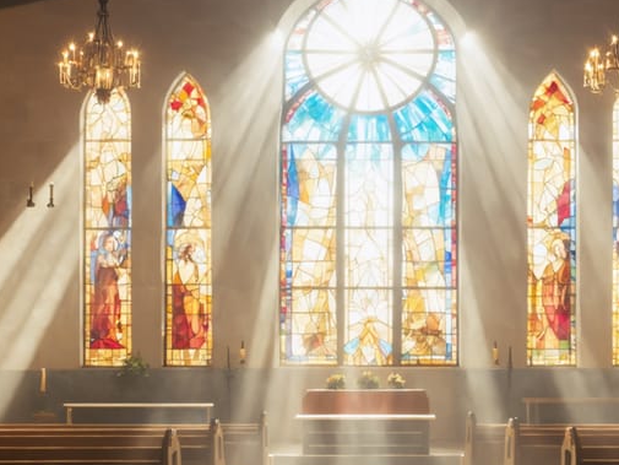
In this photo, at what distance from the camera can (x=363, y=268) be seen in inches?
552

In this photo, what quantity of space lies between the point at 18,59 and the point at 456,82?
5.21m

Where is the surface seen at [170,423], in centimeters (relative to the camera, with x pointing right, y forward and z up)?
(-153, 1289, -212)

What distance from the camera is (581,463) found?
620 cm

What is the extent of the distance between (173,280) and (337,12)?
3.88 meters

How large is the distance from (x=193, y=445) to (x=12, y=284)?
6401 millimetres

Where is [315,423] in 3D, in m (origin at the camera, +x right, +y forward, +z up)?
(0.07, 12.33, -2.04)

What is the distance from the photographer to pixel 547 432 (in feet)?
27.3

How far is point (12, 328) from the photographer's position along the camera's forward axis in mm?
13660

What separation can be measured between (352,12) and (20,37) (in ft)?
13.1

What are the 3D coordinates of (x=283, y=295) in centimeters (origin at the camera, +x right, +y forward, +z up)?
(-31, 1399, -75)

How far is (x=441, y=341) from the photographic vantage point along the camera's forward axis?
45.5 feet

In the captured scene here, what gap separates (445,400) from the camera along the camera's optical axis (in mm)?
13453

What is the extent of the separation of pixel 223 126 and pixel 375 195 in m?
2.01

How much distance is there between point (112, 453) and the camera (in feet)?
21.6

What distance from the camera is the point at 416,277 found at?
552 inches

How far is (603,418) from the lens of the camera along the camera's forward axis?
1311cm

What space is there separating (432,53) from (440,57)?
11 cm
